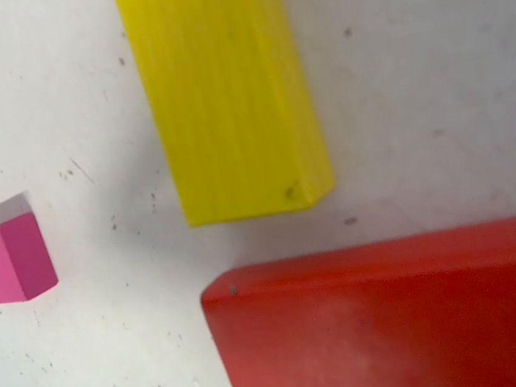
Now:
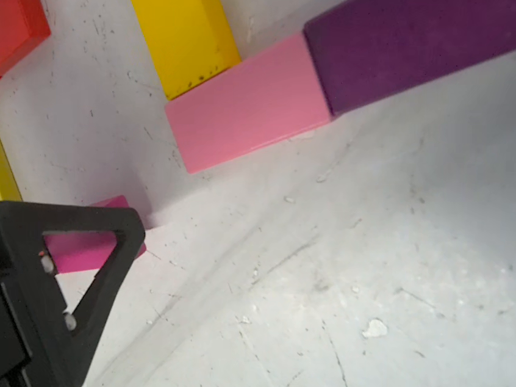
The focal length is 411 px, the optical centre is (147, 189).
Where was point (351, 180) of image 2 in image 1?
out of view
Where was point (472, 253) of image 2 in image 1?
out of view
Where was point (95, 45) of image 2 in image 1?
out of view
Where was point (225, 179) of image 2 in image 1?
out of view
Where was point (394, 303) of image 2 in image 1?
out of view
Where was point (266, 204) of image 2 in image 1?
out of view
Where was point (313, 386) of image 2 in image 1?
out of view
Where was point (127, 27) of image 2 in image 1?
out of view
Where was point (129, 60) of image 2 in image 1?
out of view
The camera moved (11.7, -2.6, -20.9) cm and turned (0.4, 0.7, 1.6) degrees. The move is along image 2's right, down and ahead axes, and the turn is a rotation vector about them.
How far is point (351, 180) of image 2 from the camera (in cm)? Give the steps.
Match in image 1: out of view, so can't triangulate
Depth ≈ 14.4 cm
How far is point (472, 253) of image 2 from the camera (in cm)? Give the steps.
Match in image 1: out of view, so can't triangulate
Depth ≈ 12.7 cm
